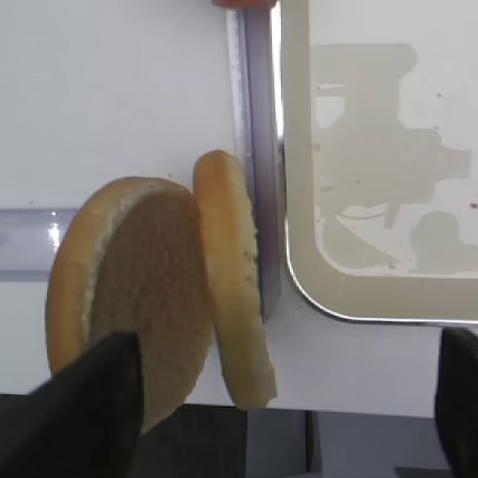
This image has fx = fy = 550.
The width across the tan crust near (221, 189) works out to 1.4 centimeters.
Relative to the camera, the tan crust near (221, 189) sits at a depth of 16.8 centimeters.
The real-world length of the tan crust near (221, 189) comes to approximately 8.5 centimeters.
